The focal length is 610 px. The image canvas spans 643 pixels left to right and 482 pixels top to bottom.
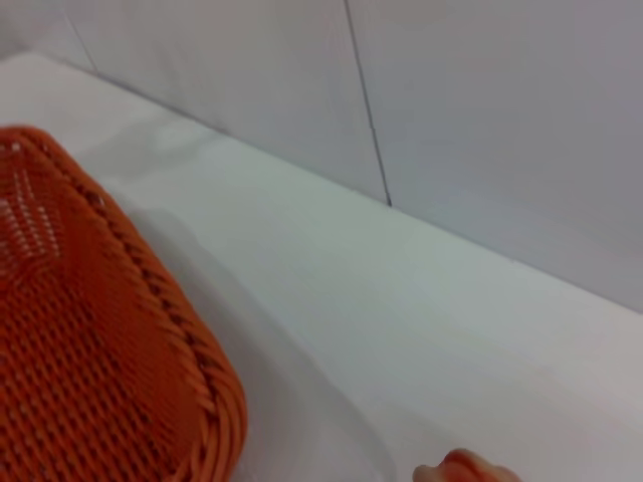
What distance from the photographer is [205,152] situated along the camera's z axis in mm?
471

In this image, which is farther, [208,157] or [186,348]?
[208,157]

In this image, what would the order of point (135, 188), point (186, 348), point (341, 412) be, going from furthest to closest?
point (135, 188) → point (341, 412) → point (186, 348)

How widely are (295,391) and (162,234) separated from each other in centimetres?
16.7

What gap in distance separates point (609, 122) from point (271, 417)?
0.627 ft

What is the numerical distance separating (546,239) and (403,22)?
0.121 meters

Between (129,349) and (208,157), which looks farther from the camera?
(208,157)

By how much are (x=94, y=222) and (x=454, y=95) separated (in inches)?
7.03

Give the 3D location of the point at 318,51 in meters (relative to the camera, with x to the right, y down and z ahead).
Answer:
(-0.005, -0.101, 0.323)

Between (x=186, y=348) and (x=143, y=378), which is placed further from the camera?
(x=143, y=378)

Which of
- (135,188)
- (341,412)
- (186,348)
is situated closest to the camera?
(186,348)

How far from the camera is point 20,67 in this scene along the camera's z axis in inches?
27.14

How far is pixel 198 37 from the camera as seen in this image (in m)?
0.410

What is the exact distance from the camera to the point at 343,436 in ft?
0.890

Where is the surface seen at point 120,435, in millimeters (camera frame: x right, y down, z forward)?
(-96, 89, 284)

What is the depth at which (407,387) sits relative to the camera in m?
0.281

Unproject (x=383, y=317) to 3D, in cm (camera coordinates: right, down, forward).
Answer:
(2.8, 3.9, 31.3)

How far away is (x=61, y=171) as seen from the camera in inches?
12.99

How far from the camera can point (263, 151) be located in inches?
17.80

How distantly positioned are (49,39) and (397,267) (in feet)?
1.699

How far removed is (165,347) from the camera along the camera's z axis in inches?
9.34

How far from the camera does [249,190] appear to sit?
0.422 meters

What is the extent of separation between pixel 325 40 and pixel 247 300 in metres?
0.147
